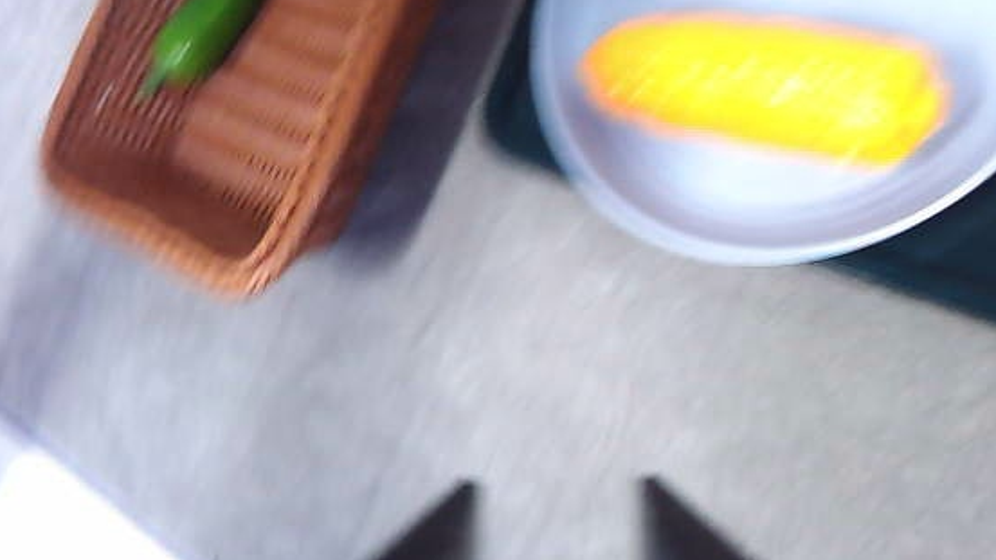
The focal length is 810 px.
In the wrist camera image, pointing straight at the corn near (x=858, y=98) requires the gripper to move up.
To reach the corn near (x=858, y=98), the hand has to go right.
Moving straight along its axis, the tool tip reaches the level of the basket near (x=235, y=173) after 33.1 centimetres.
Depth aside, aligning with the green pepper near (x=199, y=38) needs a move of 18.7 centimetres left and 4.9 centimetres up.
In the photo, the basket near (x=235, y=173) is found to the left of the gripper.
